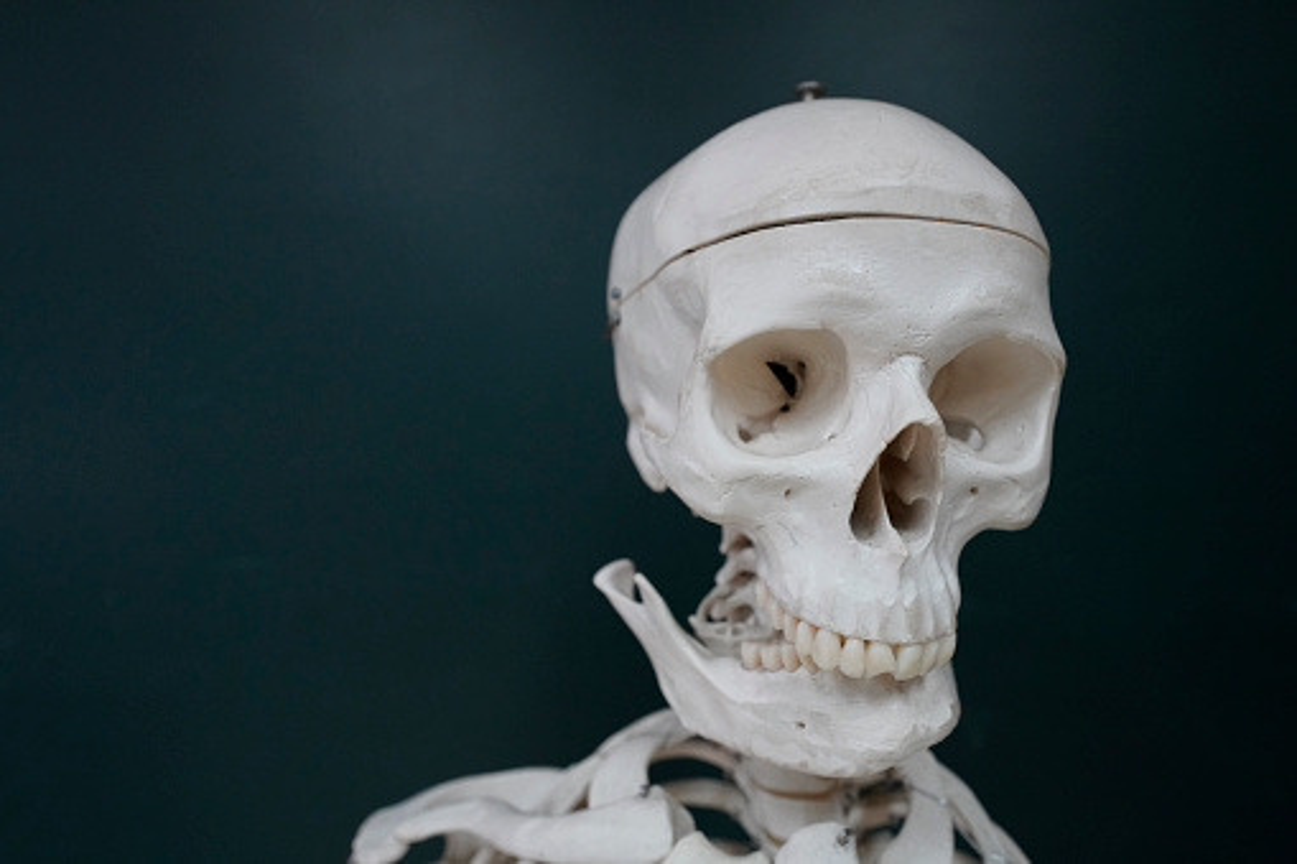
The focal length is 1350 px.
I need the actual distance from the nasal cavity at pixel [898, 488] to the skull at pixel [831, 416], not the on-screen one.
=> I'd say 3 cm.
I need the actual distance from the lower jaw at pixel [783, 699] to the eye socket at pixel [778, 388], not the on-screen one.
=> I'd say 11 cm.
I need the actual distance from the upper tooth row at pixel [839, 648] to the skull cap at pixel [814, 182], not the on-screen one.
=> I'd say 14 cm.
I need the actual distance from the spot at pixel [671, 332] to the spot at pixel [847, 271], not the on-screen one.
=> I'd say 7 cm.
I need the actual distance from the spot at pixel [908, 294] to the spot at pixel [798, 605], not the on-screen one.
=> I'd say 10 cm.
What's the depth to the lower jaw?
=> That's 43 cm.
